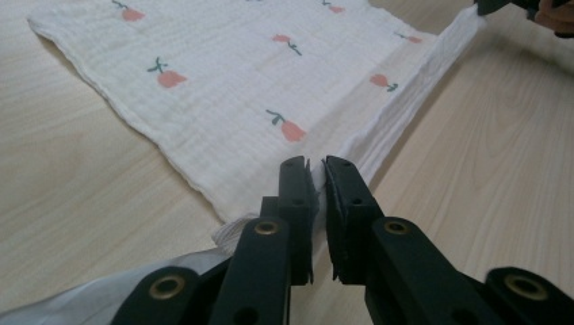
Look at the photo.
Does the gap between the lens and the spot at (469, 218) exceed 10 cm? Yes.
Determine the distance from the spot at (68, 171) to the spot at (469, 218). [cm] 21.6
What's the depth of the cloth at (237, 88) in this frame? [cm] 19.5
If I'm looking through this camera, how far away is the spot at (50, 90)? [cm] 16.1
